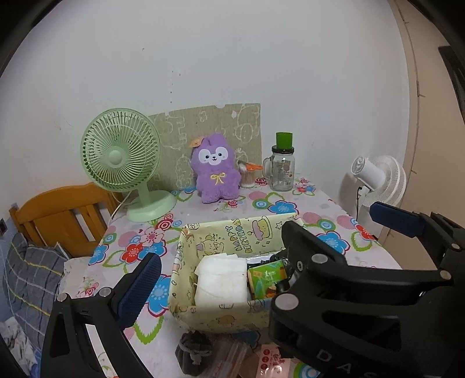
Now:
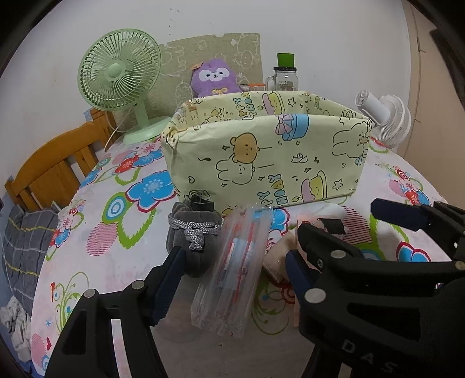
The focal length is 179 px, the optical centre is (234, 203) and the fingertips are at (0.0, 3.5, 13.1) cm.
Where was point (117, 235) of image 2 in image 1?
[134, 331]
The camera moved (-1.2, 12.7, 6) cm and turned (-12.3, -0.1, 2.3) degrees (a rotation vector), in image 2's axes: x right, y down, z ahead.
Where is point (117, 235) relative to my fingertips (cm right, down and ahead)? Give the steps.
Same point in image 1: (134, 331)
Lens distortion: too large to triangulate
Depth ≈ 17.8 cm
Right of the camera ≈ -14.0 cm
Down from the camera ≈ 3.9 cm
Offset = (right, down, depth) - fingertips = (-14.0, 3.9, 17.8) - (0.0, 3.5, 13.1) = (-14.0, 0.4, 4.7) cm
Between the fingers? no
